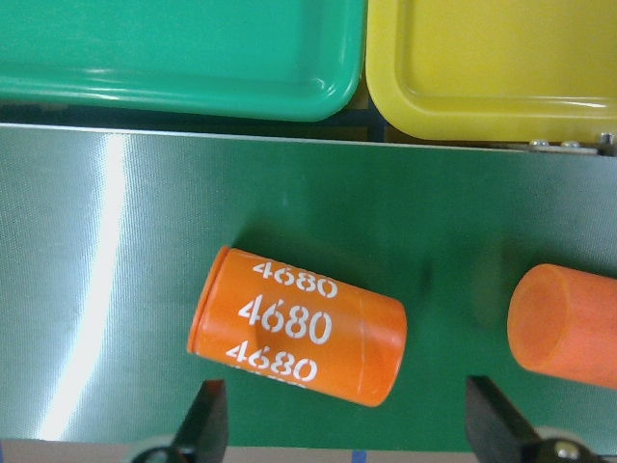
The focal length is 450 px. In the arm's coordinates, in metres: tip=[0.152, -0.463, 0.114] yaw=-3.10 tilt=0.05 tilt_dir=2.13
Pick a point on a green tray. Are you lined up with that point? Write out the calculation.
Green tray: pixel (243, 58)
Where the gripper would land: (340, 375)
Error right in the image ≈ -0.042 m
Error up in the image ≈ 0.139 m
Image right, in the arm's axes = (cos(yaw), sin(yaw)) = (cos(-3.10), sin(-3.10)) = (-0.999, -0.042)
Image up, in the arm's axes = (-sin(yaw), cos(yaw)) = (0.042, -0.999)
Move = error right · image right + error up · image up = -0.042 · (-0.999, -0.042) + 0.139 · (0.042, -0.999) = (0.048, -0.137) m
New position = tip + move = (0.152, -0.463) + (0.048, -0.137) = (0.200, -0.600) m
Distance to move = √(0.048² + (-0.137)²) = 0.145 m
Lined up (within 0.02 m)? 0.145 ≥ 0.02, so no
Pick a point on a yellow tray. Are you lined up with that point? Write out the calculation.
Yellow tray: pixel (461, 69)
Where the gripper would land: (340, 375)
Error right in the image ≈ 0.078 m
Error up in the image ≈ 0.130 m
Image right, in the arm's axes = (cos(yaw), sin(yaw)) = (cos(-3.10), sin(-3.10)) = (-0.999, -0.042)
Image up, in the arm's axes = (-sin(yaw), cos(yaw)) = (0.042, -0.999)
Move = error right · image right + error up · image up = 0.078 · (-0.999, -0.042) + 0.130 · (0.042, -0.999) = (-0.072, -0.133) m
New position = tip + move = (0.152, -0.463) + (-0.072, -0.133) = (0.080, -0.596) m
Distance to move = √((-0.072)² + (-0.133)²) = 0.151 m
Lined up (within 0.02 m)? 0.151 ≥ 0.02, so no
